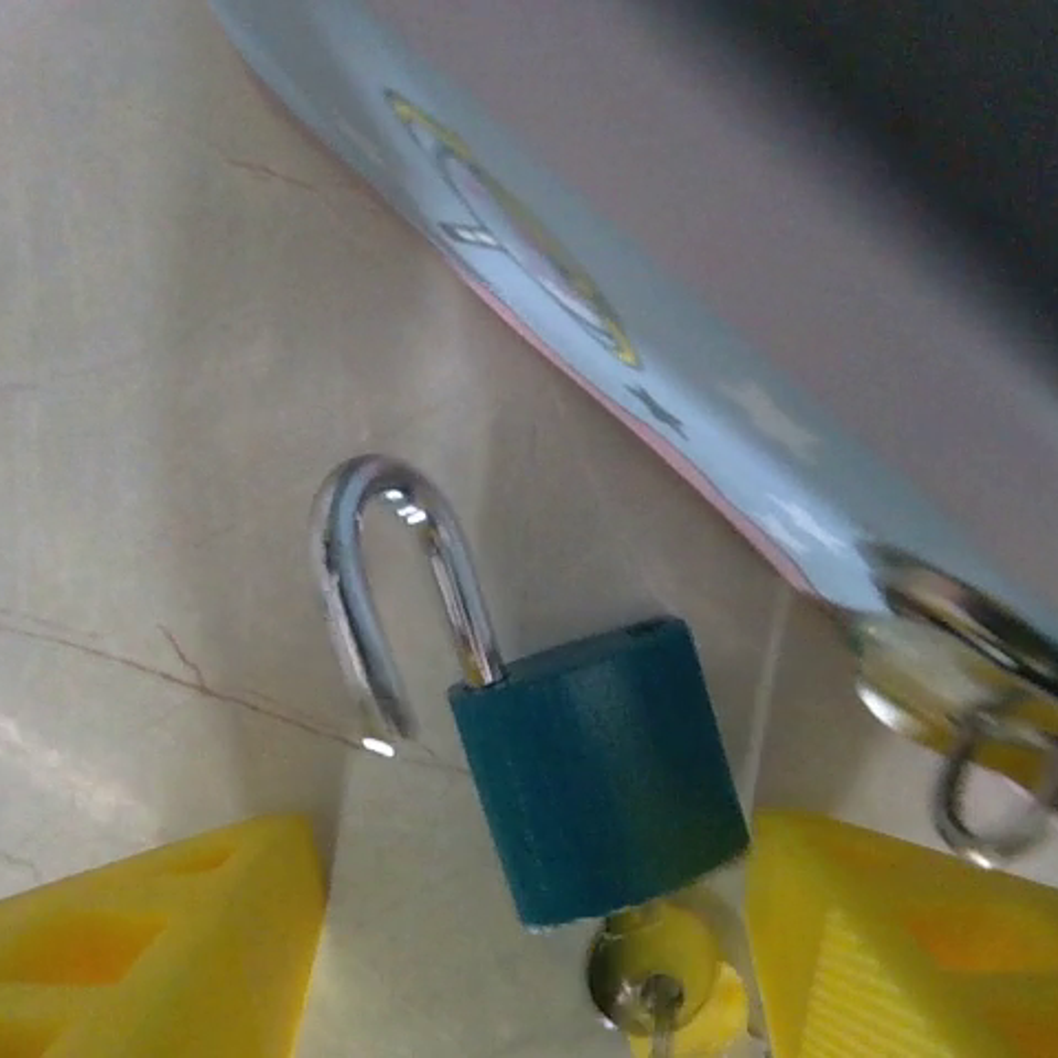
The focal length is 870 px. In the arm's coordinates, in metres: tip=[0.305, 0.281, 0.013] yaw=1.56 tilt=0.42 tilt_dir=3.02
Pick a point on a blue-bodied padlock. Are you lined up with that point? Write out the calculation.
Blue-bodied padlock: pixel (591, 739)
Where the gripper would land: (528, 858)
Error right in the image ≈ 0.006 m
Error up in the image ≈ 0.016 m
Image right, in the arm's axes = (cos(yaw), sin(yaw)) = (cos(1.56), sin(1.56)) = (0.011, 1.000)
Image up, in the arm's axes = (-sin(yaw), cos(yaw)) = (-1.000, 0.011)
Move = error right × image right + error up × image up = 0.006 × (0.011, 1.000) + 0.016 × (-1.000, 0.011) = (-0.016, 0.006) m
Target = tip + move = (0.305, 0.281) + (-0.016, 0.006) = (0.289, 0.287) m
Length of the move = √((-0.016)² + 0.006²) = 0.017 m
Lined up (within 0.02 m)? 0.017 < 0.02, so yes
